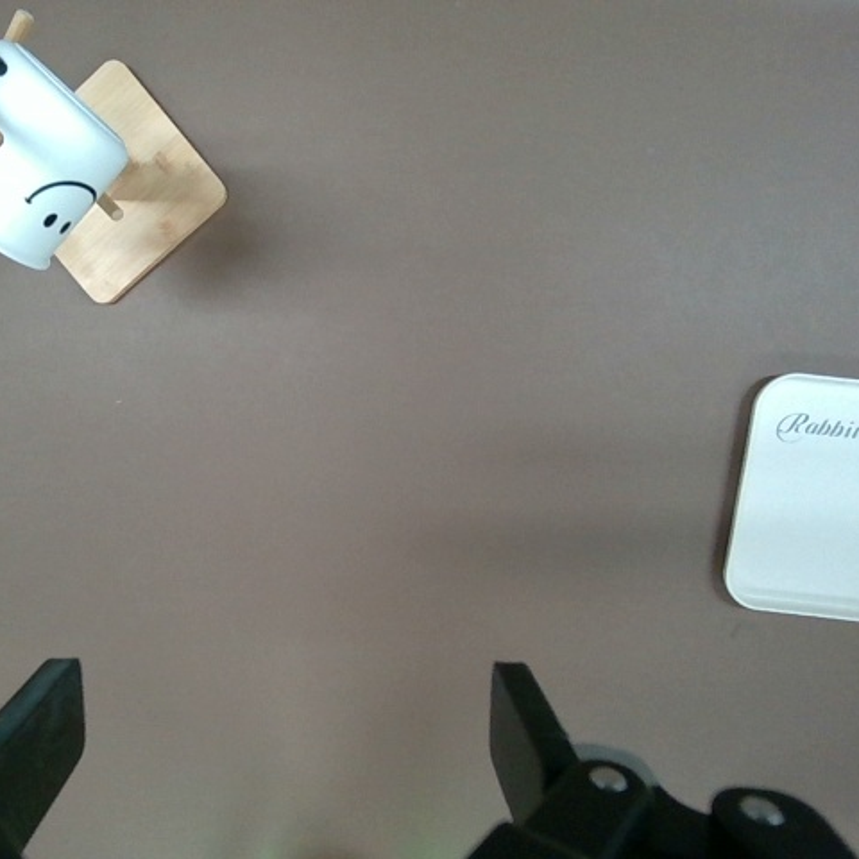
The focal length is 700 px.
> For alignment with the white ceramic cup seen at (x=22, y=195), would you move the gripper left or right? Reply in plain English.
Left for the white ceramic cup seen at (x=22, y=195).
> Question for the scene: gripper goes 5.4 inches ahead in its facing direction — is the white ceramic cup seen at (x=22, y=195) still beyond it? Write 1 for yes and 0 for no.
1
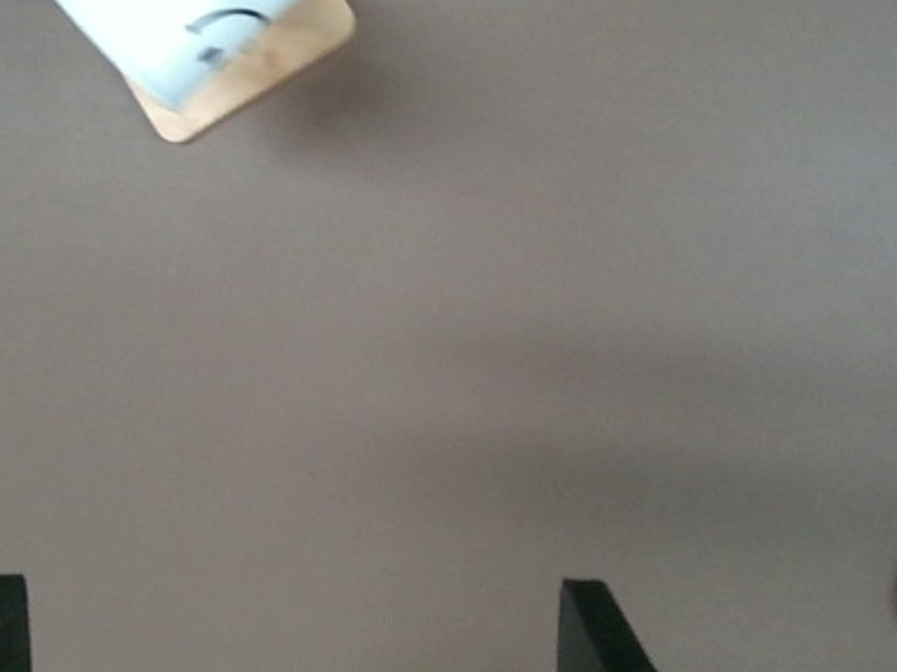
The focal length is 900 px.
> For alignment with the white ceramic cup seen at (x=170, y=26), would you move the gripper left or right? Reply in plain English.
Left for the white ceramic cup seen at (x=170, y=26).
> Question for the scene: gripper goes 20 inches ahead in its facing direction — is the white ceramic cup seen at (x=170, y=26) still beyond it? Write 1 for yes and 0 for no.
0
